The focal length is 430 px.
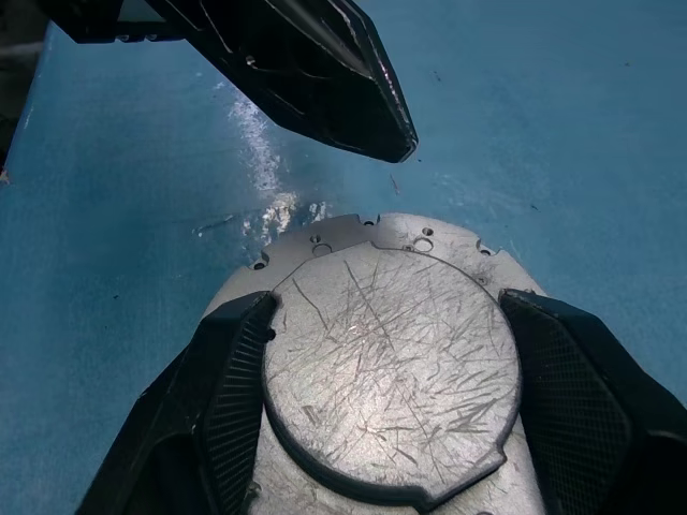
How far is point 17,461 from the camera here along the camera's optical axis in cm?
12.5

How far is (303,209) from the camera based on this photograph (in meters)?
0.19

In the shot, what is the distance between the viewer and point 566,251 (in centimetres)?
17.8

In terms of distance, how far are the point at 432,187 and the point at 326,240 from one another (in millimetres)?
102

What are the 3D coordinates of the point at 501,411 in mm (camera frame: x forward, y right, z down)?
(80, 31, 29)

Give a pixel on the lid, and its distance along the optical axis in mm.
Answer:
[391,359], 88 mm

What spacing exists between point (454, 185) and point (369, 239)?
0.10 metres

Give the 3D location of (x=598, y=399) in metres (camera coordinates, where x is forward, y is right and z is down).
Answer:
(0.065, 0.040, 0.022)

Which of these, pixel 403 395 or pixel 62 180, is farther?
pixel 62 180

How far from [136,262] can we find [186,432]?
0.411 ft

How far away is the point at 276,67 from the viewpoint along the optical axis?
0.09 meters

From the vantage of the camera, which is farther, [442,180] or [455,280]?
[442,180]

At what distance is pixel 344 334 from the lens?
9.2cm

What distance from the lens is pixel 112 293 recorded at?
160 mm

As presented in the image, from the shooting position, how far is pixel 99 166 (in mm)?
198

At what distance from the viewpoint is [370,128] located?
0.10m

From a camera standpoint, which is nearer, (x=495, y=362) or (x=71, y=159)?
(x=495, y=362)

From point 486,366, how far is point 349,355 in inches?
1.10
